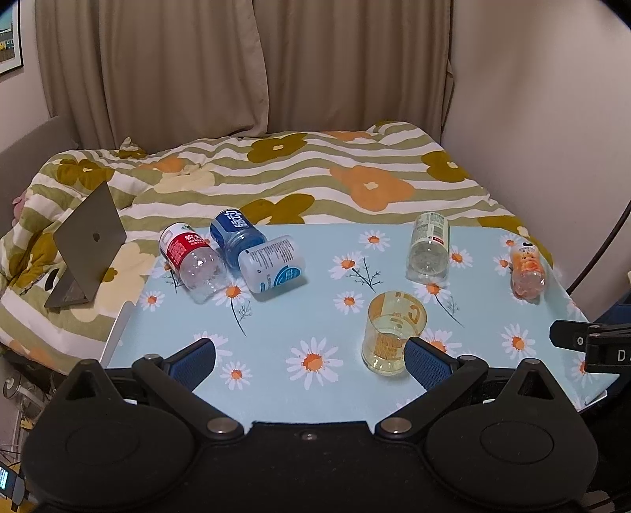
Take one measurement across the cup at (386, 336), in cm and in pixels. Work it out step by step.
True size ≈ 9.0 cm
Endpoints: (370, 369), (408, 293)
Size in pixels = √((408 - 370)² + (369 - 293)²) = 85 px
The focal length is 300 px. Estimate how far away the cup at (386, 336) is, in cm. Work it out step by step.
Distance = focal length × true size / size in pixels = 300 × 9.0 / 85 = 31.8 cm
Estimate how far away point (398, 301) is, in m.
0.292
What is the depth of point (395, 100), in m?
1.326
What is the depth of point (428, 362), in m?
0.116
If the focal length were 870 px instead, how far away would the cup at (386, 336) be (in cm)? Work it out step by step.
Distance = focal length × true size / size in pixels = 870 × 9.0 / 85 = 92.1 cm
